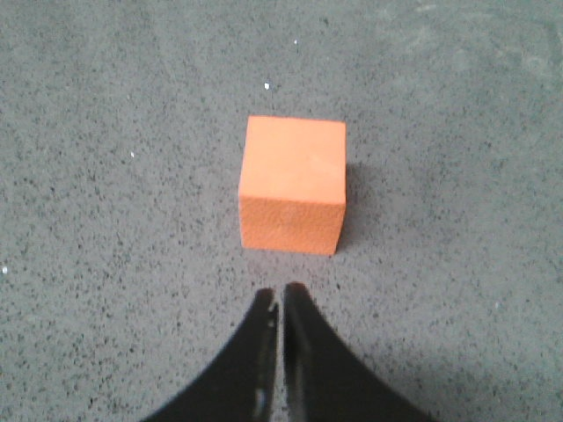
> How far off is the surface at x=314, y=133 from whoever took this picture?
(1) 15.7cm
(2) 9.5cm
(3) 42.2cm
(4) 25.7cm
4
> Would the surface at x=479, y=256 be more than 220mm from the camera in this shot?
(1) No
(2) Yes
2
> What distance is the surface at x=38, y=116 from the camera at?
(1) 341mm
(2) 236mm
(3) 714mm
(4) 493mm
1
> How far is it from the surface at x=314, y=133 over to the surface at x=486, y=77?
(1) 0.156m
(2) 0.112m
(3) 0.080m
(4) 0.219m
4
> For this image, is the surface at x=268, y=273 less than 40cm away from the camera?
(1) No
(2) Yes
2
